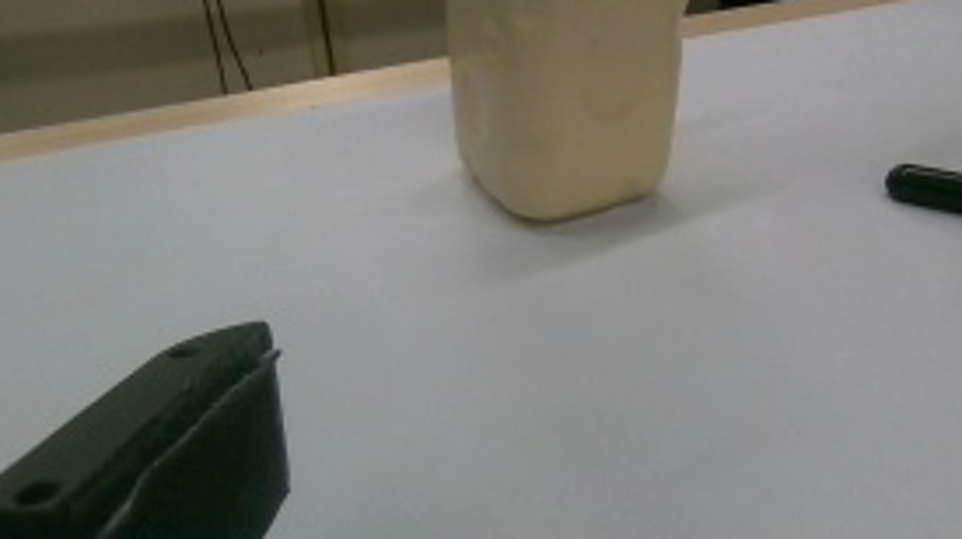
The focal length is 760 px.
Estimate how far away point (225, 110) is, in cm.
47.9
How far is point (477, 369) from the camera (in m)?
0.256
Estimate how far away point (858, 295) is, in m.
0.291
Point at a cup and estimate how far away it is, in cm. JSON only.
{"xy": [564, 19], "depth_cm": 27.3}
